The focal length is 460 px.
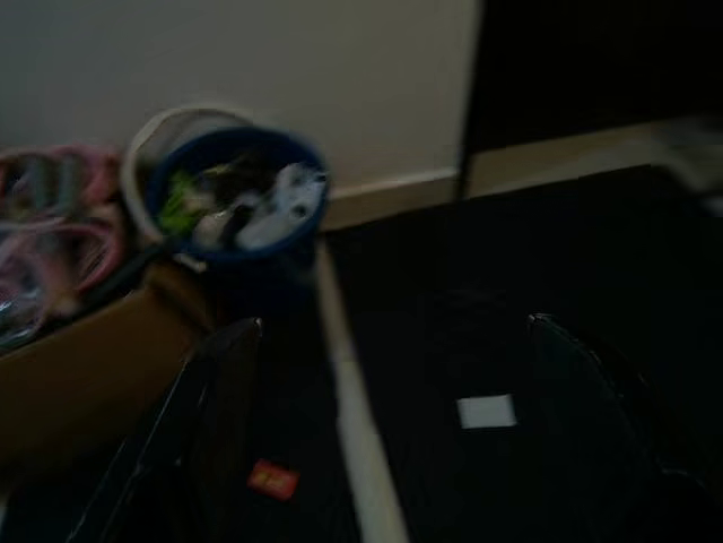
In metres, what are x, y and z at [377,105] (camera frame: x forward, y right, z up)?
(0.926, 0.030, 0.317)

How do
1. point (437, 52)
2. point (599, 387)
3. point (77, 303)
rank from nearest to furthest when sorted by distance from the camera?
point (599, 387) → point (77, 303) → point (437, 52)

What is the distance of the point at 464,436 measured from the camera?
812 millimetres

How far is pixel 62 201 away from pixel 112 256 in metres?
0.110

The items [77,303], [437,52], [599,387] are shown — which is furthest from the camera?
[437,52]

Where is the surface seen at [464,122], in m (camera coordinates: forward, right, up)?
(0.998, 0.220, 0.305)

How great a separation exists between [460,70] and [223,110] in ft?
1.512

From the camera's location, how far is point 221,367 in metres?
0.084

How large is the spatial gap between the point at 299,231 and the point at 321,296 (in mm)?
293

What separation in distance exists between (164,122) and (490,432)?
794 mm

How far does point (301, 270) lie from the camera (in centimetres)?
87.1

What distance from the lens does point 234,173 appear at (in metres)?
0.829

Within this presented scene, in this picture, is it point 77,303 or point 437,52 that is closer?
point 77,303

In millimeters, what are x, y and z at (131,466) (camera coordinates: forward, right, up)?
(66, -33, -29)

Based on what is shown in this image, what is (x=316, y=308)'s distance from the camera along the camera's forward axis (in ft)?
3.293

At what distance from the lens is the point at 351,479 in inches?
31.00

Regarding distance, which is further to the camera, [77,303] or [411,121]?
[411,121]

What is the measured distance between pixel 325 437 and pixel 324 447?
0.018 m

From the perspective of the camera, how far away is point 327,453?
81.8 cm

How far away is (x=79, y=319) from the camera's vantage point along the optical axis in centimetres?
65.2

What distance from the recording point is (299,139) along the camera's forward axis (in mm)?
875

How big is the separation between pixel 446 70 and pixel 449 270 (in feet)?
1.360

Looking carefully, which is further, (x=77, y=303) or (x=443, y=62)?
(x=443, y=62)
